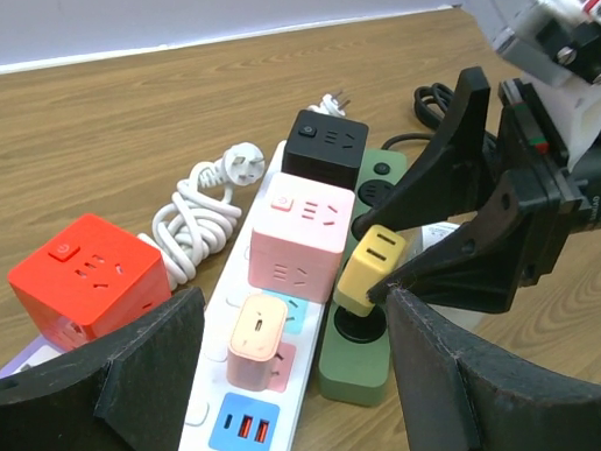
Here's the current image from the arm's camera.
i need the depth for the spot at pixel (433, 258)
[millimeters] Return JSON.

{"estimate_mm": 237}

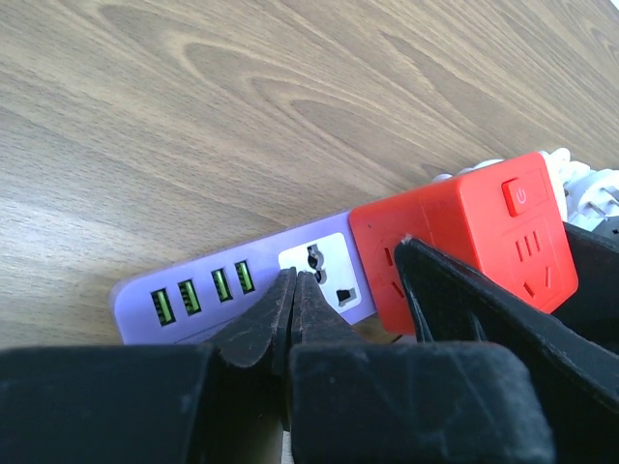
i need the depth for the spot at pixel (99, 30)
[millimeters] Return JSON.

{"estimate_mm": 156}

